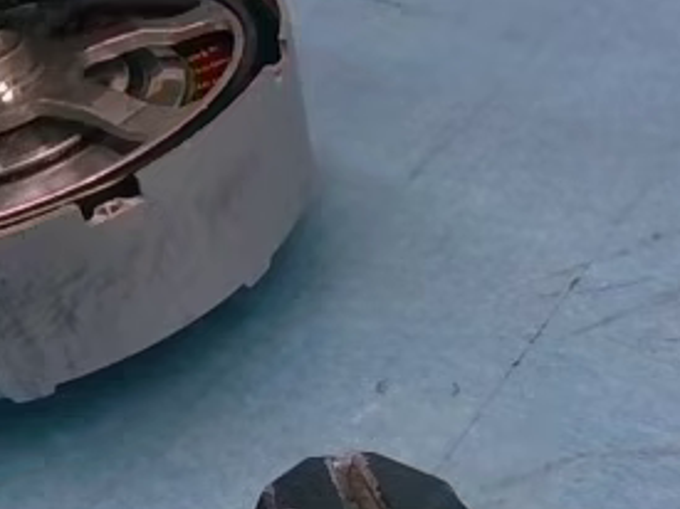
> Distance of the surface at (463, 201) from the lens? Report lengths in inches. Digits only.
7
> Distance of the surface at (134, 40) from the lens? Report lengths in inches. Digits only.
7
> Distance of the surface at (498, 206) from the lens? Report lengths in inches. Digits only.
7
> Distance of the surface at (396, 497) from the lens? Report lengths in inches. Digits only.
3
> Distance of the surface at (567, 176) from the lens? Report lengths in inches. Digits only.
7
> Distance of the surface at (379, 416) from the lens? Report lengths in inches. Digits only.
5
